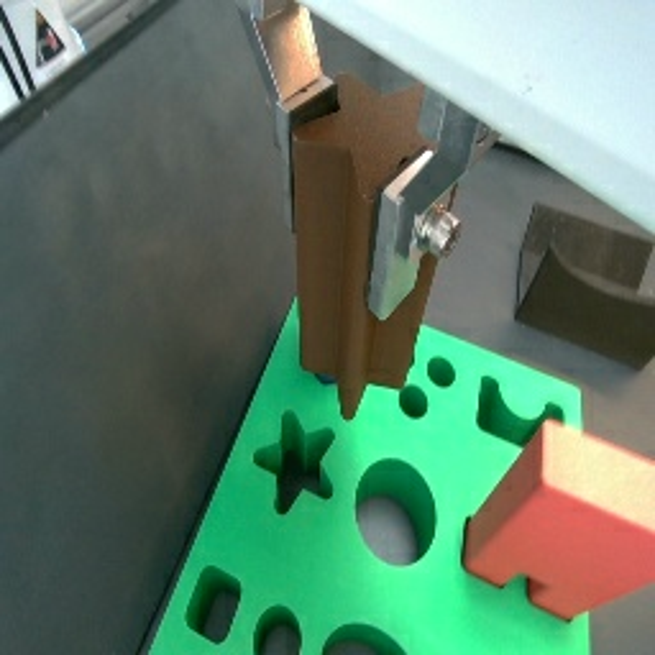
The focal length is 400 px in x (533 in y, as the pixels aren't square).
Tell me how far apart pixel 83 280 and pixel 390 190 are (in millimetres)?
225

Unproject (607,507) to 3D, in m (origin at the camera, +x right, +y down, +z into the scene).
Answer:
(0.115, 0.053, 0.159)

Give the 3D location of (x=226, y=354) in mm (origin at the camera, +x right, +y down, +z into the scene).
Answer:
(-76, 15, 328)

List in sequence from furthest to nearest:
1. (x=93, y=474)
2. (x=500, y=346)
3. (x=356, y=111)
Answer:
(x=500, y=346) > (x=93, y=474) > (x=356, y=111)

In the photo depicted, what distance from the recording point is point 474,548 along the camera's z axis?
23.1cm

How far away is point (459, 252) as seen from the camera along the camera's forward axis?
1.456 ft

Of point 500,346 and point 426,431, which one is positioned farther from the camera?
point 500,346

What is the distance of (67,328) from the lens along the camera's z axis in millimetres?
246

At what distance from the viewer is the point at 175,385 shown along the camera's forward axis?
0.960 ft

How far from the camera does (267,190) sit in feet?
1.26

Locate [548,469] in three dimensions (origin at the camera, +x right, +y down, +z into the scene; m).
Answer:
(0.095, 0.043, 0.165)

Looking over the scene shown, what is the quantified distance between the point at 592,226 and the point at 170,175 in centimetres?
42.0

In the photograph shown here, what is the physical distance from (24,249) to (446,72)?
25.6cm

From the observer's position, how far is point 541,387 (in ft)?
1.00

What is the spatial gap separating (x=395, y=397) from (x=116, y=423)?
0.19 metres

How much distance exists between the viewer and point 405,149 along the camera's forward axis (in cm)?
12.8

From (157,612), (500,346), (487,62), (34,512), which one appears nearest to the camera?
(487,62)

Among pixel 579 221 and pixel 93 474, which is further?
pixel 579 221

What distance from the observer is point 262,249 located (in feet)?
1.22

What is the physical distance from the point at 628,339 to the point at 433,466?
0.23m

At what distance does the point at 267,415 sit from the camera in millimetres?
285

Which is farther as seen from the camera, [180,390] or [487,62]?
[180,390]

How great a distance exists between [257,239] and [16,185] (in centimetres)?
18.0
